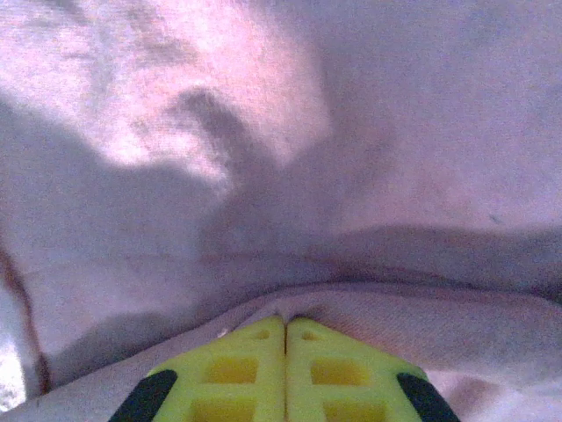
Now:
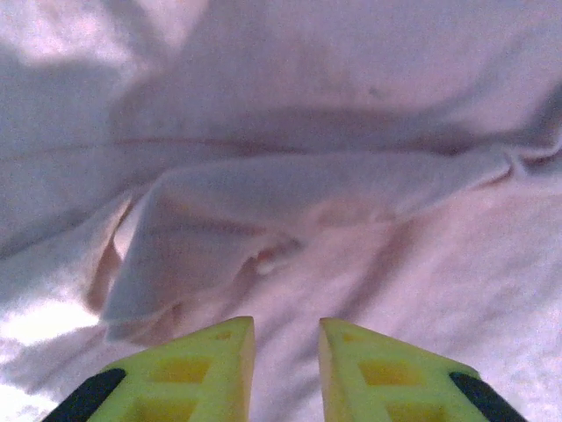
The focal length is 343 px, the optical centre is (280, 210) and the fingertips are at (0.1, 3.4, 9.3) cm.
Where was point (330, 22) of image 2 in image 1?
[460, 156]
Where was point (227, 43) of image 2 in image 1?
[339, 166]
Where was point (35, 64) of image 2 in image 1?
[115, 172]
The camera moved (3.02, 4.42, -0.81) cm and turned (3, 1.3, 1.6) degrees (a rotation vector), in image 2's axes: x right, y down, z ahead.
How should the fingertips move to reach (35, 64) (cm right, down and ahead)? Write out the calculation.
In image 1: (115, 172)
Lens distortion: small
With the camera's turn undone = (115, 172) rotated by (-3, -1.3, -1.6) degrees = (105, 195)
Parallax in y = 195 - 64 = 131 px
Pixels from centre = 195 - 210 = -15 px
Depth = (focal length * move down - pixels from centre * move ahead) / parallax = (343 * 4.42 - (-15) * (-0.81)) / 131 = (1516.06 - 12.15) / 131 = 1503.91 / 131 = 11.5 cm
Right of the camera = (x - centre x) * depth / focal length = (35 - 280) * 11.5 / 343 = -8.2 cm
Down from the camera = (y - centre y) * depth / focal length = (64 - 210) * 11.5 / 343 = -4.9 cm
Offset = (right, down, depth) - fingertips = (-8.2, -4.9, 11.5) - (0.1, 3.4, 9.3) = (-8.3, -8.3, 2.2) cm
Is that point where the fingertips would close? no
